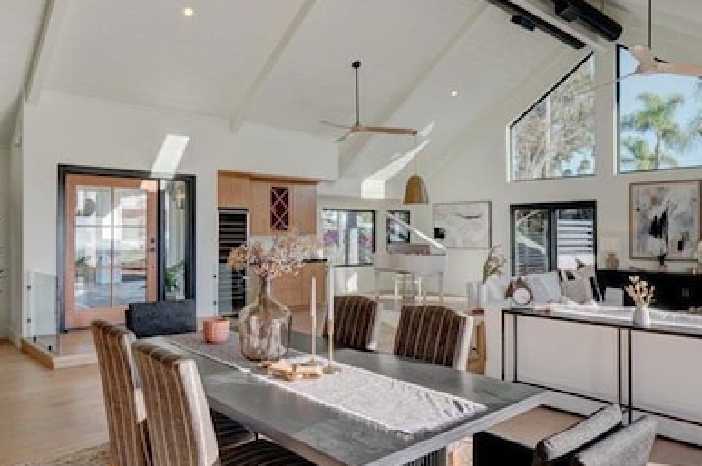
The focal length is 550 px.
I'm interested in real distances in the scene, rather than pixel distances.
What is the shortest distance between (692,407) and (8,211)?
8.04 meters

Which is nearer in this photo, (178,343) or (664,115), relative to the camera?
(178,343)

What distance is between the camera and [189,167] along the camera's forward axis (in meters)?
7.80

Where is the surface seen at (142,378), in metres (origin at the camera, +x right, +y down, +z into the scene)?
(-0.79, 0.55, 2.09)

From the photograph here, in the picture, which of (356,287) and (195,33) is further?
(356,287)

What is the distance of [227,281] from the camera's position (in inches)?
332

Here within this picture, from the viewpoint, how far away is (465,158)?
11.0 metres

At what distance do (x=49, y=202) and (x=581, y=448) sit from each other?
6.71m

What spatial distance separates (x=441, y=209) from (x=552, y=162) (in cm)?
254

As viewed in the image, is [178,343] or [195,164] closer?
[178,343]

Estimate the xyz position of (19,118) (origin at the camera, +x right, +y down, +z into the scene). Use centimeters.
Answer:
(-403, -139, 667)

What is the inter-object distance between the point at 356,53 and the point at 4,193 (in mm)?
5165

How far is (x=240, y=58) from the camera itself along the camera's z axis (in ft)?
23.2

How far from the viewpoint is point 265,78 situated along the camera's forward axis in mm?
7387

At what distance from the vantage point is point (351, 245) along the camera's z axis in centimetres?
1191

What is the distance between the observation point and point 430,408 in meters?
2.11

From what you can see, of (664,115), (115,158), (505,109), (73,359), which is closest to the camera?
(73,359)

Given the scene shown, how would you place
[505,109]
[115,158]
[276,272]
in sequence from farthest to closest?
[505,109], [115,158], [276,272]

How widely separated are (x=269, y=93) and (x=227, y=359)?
5.63m

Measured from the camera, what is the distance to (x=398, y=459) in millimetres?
1734

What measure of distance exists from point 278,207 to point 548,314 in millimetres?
5690

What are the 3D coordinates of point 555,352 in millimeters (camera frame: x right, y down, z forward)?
(1710, 994, 4544)

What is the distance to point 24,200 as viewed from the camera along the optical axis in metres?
6.45
